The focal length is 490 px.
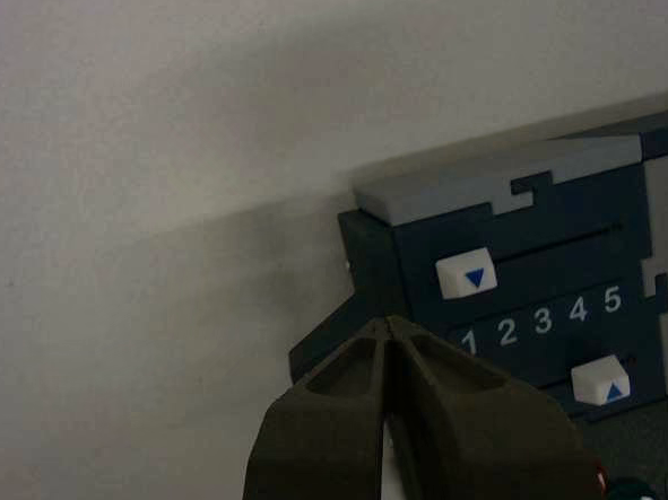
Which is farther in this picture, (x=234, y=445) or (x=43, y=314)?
(x=234, y=445)

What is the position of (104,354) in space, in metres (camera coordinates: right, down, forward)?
(-0.116, 0.053, 0.252)

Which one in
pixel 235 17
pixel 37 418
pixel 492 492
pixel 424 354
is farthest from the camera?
pixel 37 418

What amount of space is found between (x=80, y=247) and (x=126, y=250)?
21mm

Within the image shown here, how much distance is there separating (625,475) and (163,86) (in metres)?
0.27

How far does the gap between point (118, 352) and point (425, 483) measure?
0.20 metres

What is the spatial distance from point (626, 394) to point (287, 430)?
155mm

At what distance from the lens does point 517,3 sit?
0.807ft

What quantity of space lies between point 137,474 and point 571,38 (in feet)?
1.07

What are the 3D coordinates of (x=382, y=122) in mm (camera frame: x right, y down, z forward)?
(25, -65, 248)

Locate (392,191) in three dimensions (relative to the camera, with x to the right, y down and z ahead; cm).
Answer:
(2.2, -2.2, 18.3)

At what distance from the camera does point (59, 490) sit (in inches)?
10.28

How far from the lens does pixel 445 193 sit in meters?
0.17

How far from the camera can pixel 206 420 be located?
26.4cm

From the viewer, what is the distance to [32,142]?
232 mm

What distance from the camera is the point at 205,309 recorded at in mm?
253

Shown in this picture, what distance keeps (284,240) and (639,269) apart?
15.9 cm

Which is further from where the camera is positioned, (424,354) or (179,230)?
(179,230)

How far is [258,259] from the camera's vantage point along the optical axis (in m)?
0.25

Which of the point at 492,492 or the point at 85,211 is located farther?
the point at 85,211

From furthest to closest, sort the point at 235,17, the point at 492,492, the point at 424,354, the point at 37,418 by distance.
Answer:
the point at 37,418, the point at 235,17, the point at 424,354, the point at 492,492

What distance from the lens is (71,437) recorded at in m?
0.26

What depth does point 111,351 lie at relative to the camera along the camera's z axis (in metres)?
0.25
